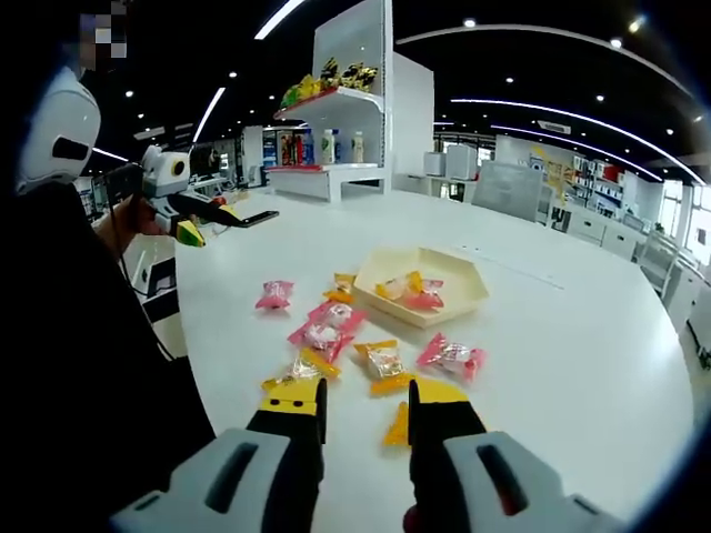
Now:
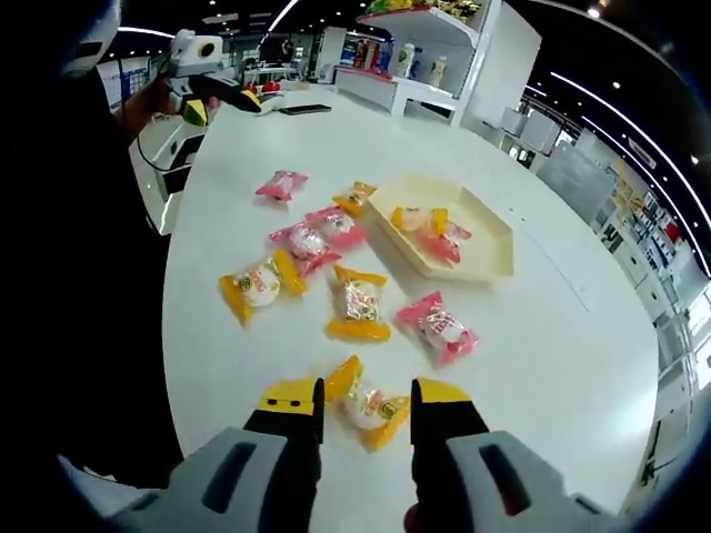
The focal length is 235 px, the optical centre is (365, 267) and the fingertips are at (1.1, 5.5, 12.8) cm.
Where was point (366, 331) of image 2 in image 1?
[400, 382]
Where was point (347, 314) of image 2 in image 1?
[381, 376]
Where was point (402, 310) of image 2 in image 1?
[419, 357]
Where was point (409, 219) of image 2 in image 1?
[391, 290]
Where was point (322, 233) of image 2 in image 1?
[329, 324]
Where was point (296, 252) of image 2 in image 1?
[317, 345]
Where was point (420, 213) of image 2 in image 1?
[398, 282]
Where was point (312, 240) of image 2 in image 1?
[327, 331]
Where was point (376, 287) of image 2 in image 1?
[392, 348]
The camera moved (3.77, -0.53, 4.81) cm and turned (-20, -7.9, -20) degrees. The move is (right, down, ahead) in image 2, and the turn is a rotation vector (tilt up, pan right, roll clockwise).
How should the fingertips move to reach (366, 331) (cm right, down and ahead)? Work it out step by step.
In image 1: (400, 382)
Lens distortion: small
With the camera's turn undone = (400, 382) rotated by (20, 7.9, 20) degrees = (403, 304)
Shift in x = 403 - 366 = 37 px
Pixels from centre = 403 - 365 = 38 px
Depth = (focal length * move right - pixels from centre * move ahead) / shift = (235 * 3.77 - 38 * 4.81) / 37 = (885.95 - 182.78) / 37 = 703.17 / 37 = 19.0 cm
Right of the camera = (x - centre x) * depth / focal length = (366 - 365) * 19.0 / 235 = 0.1 cm
Down from the camera = (y - centre y) * depth / focal length = (331 - 267) * 19.0 / 235 = 5.2 cm
From the fingertips = (right, down, depth) - fingertips = (0.1, 5.2, 19.0) - (1.1, 5.5, 12.8) = (-1.0, -0.3, 6.2) cm
Would closing now pinch that exact spot? no
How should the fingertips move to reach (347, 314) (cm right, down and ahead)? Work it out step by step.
In image 1: (381, 376)
Lens distortion: small
With the camera's turn undone = (381, 376) rotated by (20, 7.9, 20) degrees = (389, 293)
Shift in x = 389 - 347 = 42 px
Pixels from centre = 389 - 365 = 24 px
Depth = (focal length * move right - pixels from centre * move ahead) / shift = (235 * 3.77 - 24 * 4.81) / 42 = (885.95 - 115.44) / 42 = 770.51 / 42 = 18.3 cm
Right of the camera = (x - centre x) * depth / focal length = (347 - 365) * 18.3 / 235 = -1.4 cm
Down from the camera = (y - centre y) * depth / focal length = (314 - 267) * 18.3 / 235 = 3.7 cm
From the fingertips = (right, down, depth) - fingertips = (-1.4, 3.7, 18.3) - (1.1, 5.5, 12.8) = (-2.5, -1.8, 5.5) cm
Would closing now pinch that exact spot? no
